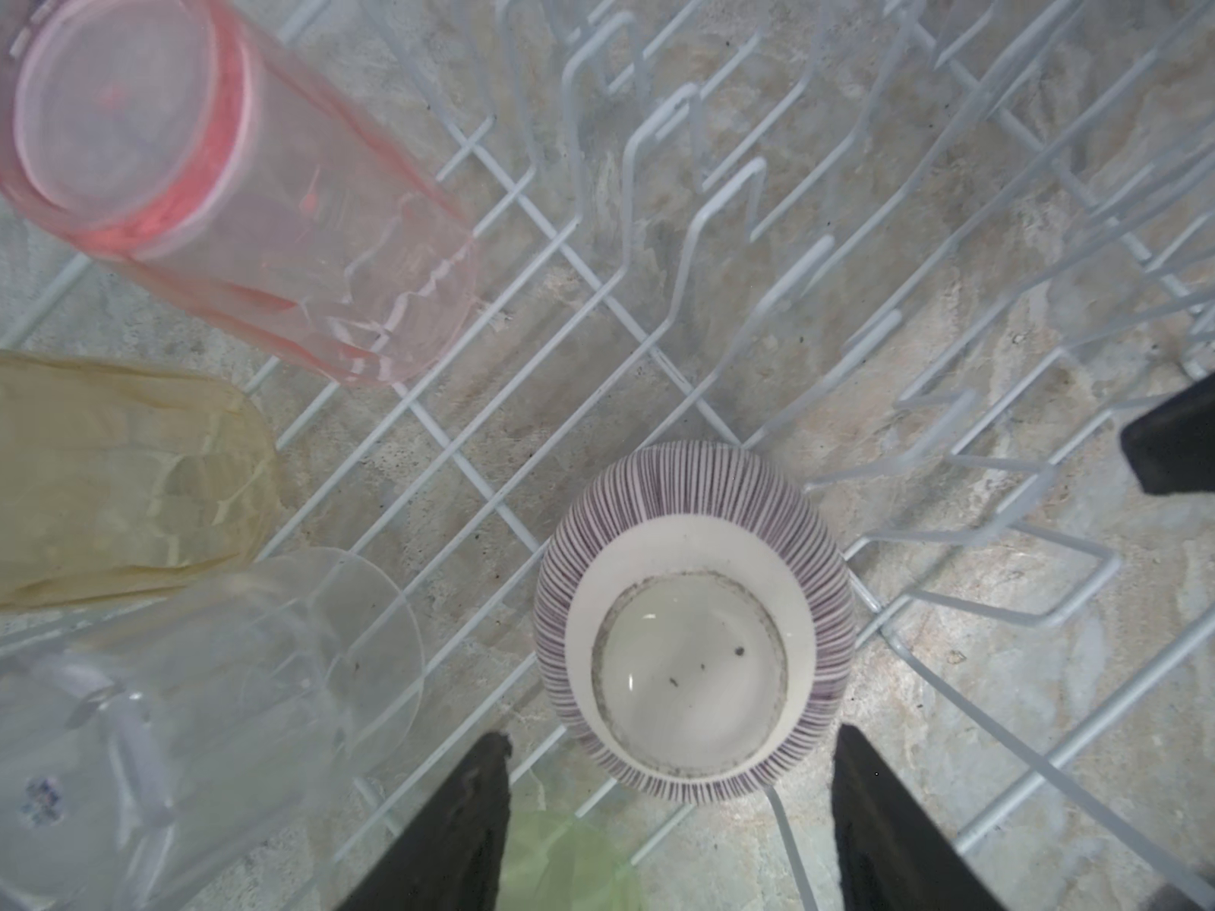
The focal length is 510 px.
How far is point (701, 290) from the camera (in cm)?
21.4
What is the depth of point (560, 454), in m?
0.218
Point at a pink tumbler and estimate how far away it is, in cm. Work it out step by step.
Pixel: (167, 140)
Edge pixels: (161, 295), (296, 60)
Span in the image = √((296 − 161)² + (295 − 60)²) = 271 px
True span ≈ 6.4 cm
Distance = focal length × true span ÷ span in the image = 510 × 6.4 ÷ 271 = 12.0 cm
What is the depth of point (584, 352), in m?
0.218
